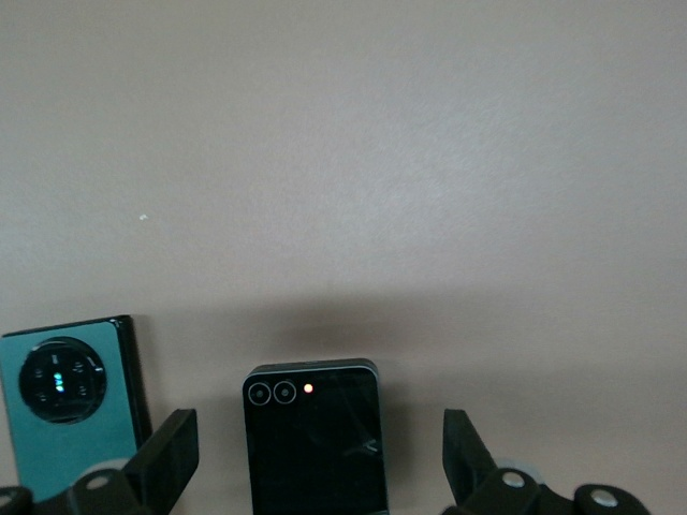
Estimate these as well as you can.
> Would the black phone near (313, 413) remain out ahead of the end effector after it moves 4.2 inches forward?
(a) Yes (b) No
b
